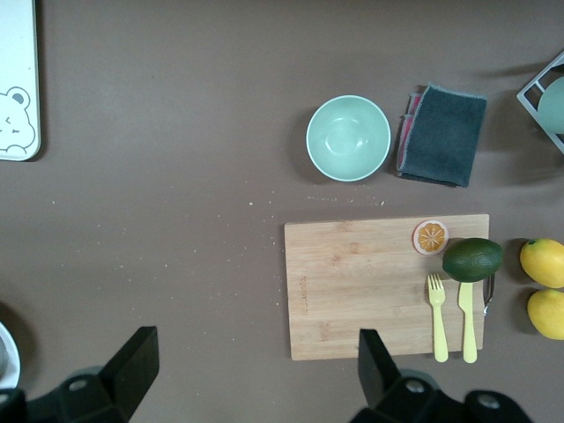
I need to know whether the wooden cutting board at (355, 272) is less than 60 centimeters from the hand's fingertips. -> Yes.
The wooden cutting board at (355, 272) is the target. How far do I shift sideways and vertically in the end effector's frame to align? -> Right 13.0 centimeters; down 8.2 centimeters.
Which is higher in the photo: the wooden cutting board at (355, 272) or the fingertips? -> The wooden cutting board at (355, 272).
